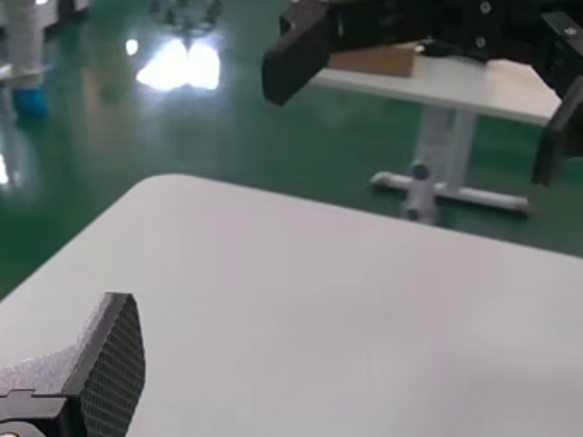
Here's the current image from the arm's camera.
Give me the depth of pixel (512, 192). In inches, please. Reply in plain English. Pixel (512, 192) sits 94.8 in from the camera.
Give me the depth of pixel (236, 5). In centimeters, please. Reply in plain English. The range from the camera to pixel (236, 5) is 423.7 cm.
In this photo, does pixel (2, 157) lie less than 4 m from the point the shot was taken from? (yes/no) Yes
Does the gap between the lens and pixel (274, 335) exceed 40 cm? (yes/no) Yes
